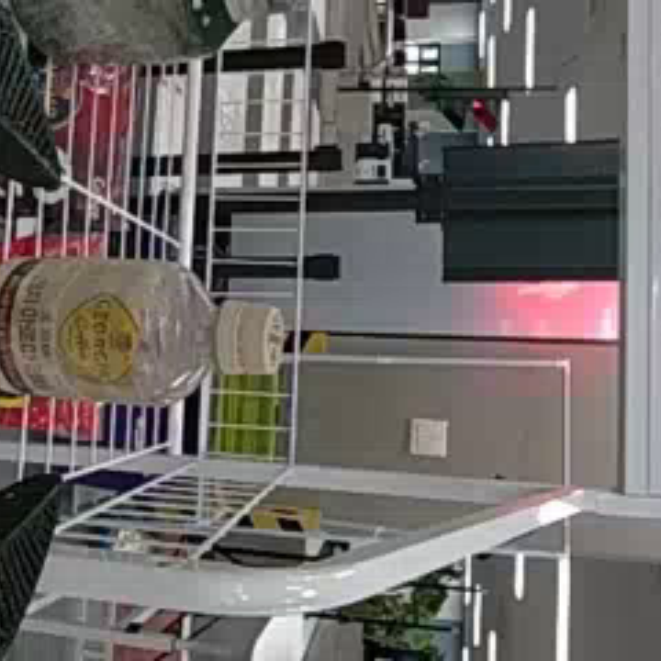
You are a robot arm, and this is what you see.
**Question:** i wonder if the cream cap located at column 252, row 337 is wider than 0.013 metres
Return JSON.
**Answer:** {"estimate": true}

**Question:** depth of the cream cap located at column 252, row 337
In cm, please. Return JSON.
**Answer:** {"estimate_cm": 24.0}

